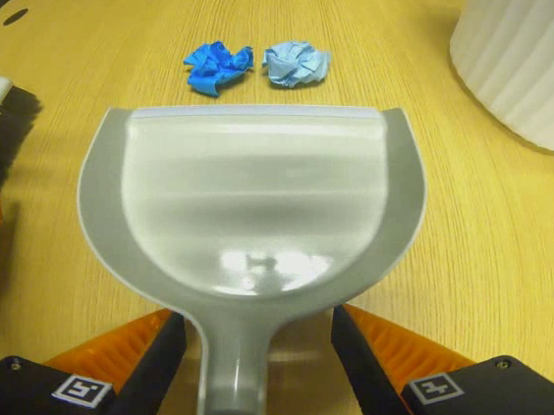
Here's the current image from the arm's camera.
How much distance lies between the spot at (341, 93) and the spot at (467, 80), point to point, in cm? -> around 13.6 cm
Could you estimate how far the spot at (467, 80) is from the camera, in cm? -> around 24.1 cm
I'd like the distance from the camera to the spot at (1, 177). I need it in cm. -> around 20.7 cm
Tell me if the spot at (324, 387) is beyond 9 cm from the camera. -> yes
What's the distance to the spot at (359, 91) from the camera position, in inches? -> around 9.6 in
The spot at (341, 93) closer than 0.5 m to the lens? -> yes
